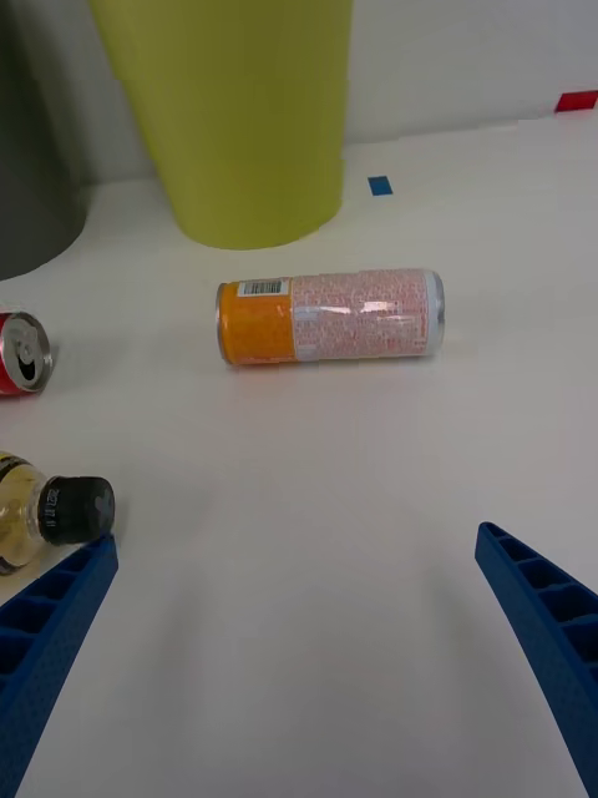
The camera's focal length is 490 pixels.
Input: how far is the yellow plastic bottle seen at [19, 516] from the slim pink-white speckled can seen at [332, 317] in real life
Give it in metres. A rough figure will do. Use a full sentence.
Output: Measured point to point, the slim pink-white speckled can seen at [332, 317] and the yellow plastic bottle seen at [19, 516] are 0.19m apart.
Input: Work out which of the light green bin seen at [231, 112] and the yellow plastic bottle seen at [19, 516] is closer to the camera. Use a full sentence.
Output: Between the light green bin seen at [231, 112] and the yellow plastic bottle seen at [19, 516], the one more in the foreground is the yellow plastic bottle.
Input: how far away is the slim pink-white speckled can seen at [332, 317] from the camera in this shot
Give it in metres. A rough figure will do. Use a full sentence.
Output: The depth of the slim pink-white speckled can seen at [332, 317] is 0.28m.
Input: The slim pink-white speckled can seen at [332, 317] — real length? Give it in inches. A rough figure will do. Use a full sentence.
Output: A ruler laid along the slim pink-white speckled can seen at [332, 317] would read about 5in.
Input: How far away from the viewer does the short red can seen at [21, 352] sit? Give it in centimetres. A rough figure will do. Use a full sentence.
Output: The short red can seen at [21, 352] is at a depth of 32cm.
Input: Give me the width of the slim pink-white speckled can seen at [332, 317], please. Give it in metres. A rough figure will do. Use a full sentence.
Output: Edge to edge, the slim pink-white speckled can seen at [332, 317] spans 0.05m.
